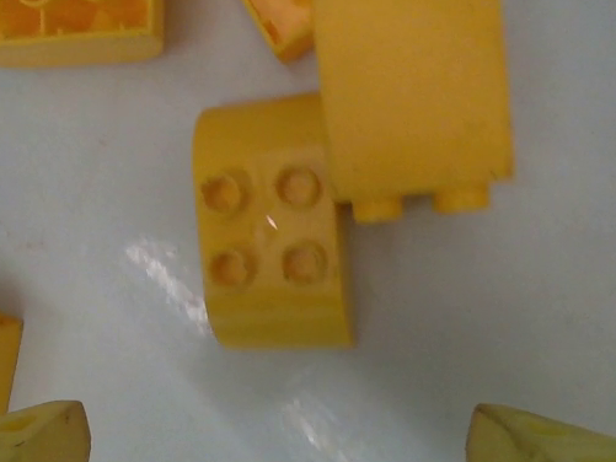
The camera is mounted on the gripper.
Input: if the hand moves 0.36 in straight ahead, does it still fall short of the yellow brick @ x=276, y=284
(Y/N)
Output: Y
